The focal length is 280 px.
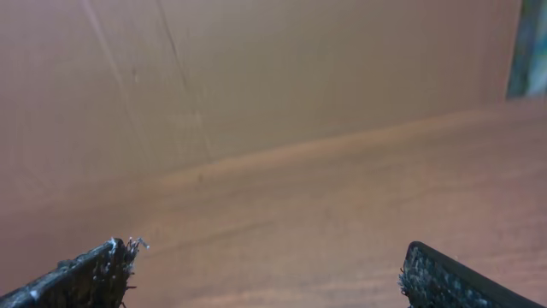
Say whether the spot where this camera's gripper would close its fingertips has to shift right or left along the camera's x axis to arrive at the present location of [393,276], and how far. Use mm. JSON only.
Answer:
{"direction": "right", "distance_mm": 127}

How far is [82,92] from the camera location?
598 mm

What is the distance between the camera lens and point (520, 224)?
30.7cm

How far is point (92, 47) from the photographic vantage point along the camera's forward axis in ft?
1.840

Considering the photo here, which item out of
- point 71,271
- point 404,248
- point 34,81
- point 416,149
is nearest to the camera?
point 71,271

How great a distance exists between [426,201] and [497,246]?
9.6cm

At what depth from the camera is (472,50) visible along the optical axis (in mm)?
563

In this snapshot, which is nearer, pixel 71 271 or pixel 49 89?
pixel 71 271

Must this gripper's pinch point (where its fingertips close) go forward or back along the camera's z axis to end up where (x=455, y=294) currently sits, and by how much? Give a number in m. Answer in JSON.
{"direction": "back", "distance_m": 0.025}

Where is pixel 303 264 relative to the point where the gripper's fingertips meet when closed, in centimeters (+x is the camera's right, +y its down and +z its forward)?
(3.9, 9.7, 23.1)

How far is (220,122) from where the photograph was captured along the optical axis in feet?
2.049

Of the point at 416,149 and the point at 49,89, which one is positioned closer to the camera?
the point at 416,149

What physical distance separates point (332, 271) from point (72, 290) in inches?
11.32

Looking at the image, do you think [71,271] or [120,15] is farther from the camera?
[120,15]

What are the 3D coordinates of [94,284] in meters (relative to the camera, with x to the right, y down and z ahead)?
(-0.046, 0.035, 0.072)

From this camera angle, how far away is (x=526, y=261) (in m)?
0.268

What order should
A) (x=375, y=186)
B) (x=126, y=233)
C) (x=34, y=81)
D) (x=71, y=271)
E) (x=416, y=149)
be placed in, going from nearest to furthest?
1. (x=71, y=271)
2. (x=375, y=186)
3. (x=126, y=233)
4. (x=416, y=149)
5. (x=34, y=81)

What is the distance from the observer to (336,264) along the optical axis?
12.40 inches

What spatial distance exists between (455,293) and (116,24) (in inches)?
25.92

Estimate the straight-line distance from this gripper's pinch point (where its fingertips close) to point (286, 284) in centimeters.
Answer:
24.0

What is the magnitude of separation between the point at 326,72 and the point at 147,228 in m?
0.454

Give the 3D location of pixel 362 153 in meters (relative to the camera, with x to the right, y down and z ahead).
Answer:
(0.178, 0.001, 0.537)

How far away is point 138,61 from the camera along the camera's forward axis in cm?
57.2

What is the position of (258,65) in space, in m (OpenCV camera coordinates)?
(-0.026, -0.181, 0.574)

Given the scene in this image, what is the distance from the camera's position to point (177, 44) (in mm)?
559

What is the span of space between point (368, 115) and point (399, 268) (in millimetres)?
393

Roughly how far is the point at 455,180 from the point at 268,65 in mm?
393
